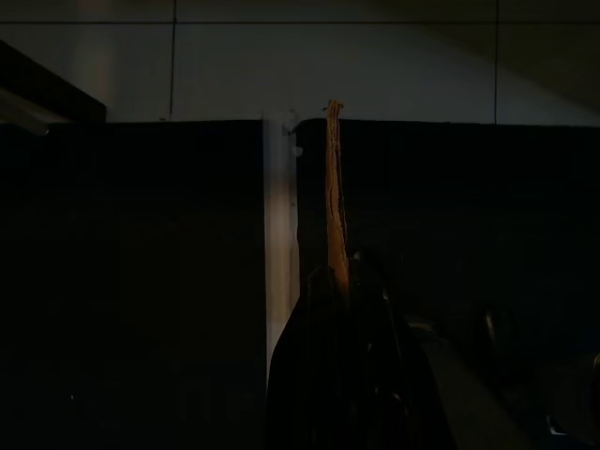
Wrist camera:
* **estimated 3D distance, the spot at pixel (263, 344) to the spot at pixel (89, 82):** 59.1 cm.
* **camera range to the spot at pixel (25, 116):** 66.6 cm.
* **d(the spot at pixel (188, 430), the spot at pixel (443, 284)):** 52.4 cm.
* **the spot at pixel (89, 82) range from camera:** 71.4 cm.
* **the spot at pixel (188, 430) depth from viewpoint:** 67.6 cm.
